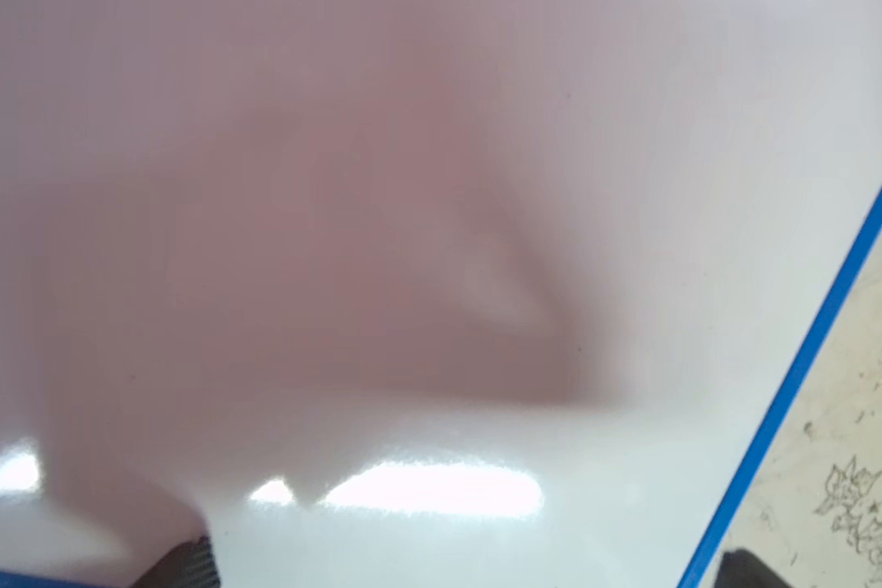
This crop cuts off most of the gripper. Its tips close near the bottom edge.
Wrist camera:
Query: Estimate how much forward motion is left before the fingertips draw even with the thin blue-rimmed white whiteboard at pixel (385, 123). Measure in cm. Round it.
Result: 3 cm ahead.
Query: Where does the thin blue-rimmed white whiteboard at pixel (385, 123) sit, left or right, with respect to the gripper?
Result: The answer is left.
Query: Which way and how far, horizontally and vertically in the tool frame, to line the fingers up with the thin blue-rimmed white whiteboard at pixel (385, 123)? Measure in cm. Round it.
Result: Shift 1 cm left and 7 cm up.
